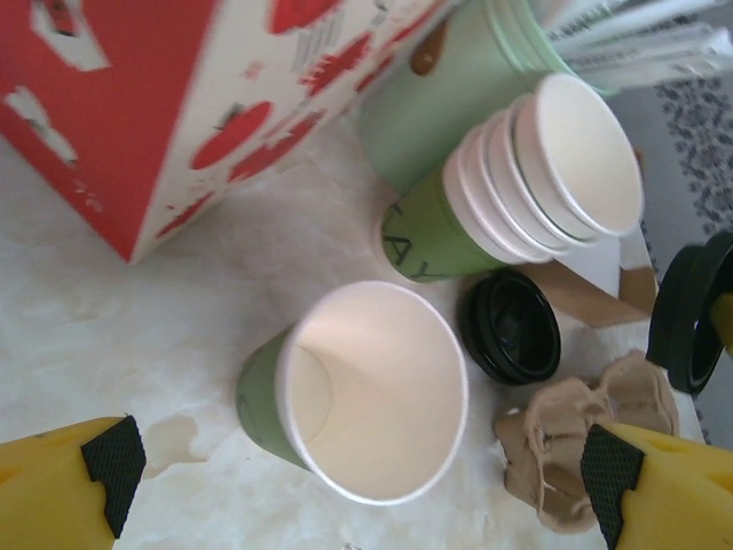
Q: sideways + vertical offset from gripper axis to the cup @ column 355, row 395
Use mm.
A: left 4 millimetres; down 106 millimetres
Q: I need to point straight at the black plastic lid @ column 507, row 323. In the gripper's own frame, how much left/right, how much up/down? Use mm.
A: right 118 millimetres; down 120 millimetres
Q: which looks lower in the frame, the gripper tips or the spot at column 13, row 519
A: the spot at column 13, row 519
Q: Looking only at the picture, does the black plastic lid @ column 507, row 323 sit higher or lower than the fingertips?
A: higher
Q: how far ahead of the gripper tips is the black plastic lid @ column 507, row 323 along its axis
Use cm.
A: approximately 24.3 centimetres
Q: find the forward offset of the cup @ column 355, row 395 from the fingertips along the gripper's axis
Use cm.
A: approximately 13.9 centimetres
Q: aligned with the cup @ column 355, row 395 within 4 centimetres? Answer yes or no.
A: no
